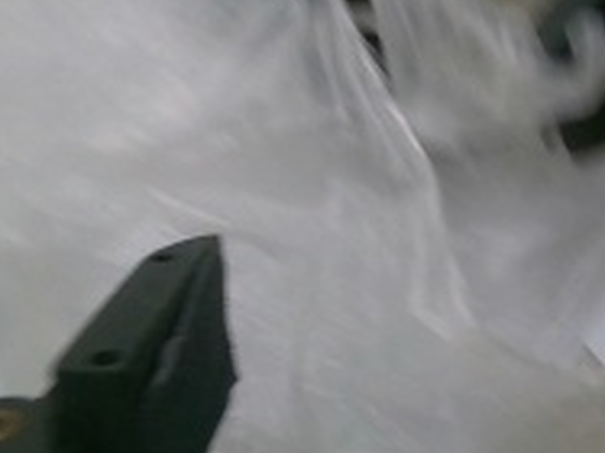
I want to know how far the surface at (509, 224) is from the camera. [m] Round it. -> 0.18 metres
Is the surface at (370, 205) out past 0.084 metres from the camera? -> Yes
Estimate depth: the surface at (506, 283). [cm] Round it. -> 17 centimetres
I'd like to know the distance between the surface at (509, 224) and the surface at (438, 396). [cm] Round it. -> 6 centimetres
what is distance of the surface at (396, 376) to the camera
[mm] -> 147 millimetres
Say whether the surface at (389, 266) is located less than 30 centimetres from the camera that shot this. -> Yes
